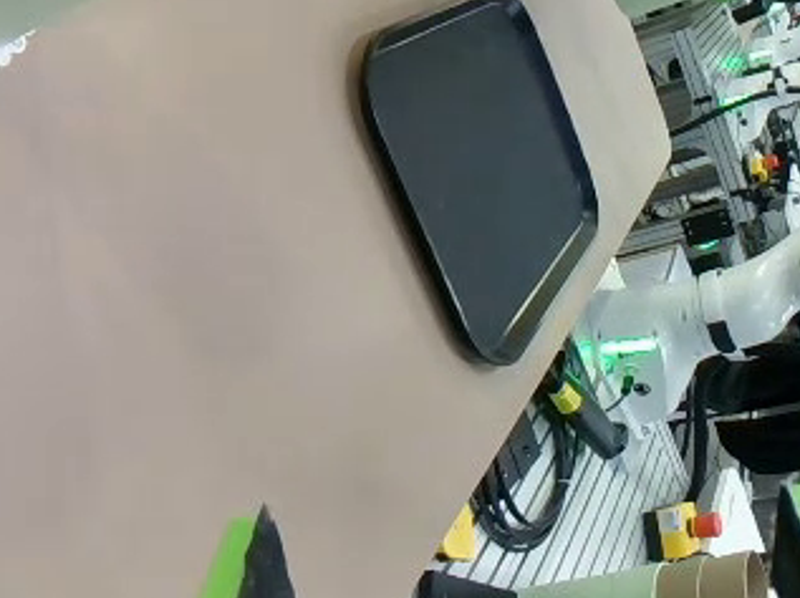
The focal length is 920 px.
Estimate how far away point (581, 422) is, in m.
1.061
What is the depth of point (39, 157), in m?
0.351
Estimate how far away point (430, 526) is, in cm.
55.2
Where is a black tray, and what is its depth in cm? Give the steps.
Location: (475, 137)
Opposite edges: (428, 19), (544, 310)
Span in pixels = sqrt((544 - 428)^2 + (310 - 19)^2) = 313 px
Real span: about 26.8 cm
Distance from the camera = focal length * real span / span in pixels = 920 * 26.8 / 313 = 78.8 cm
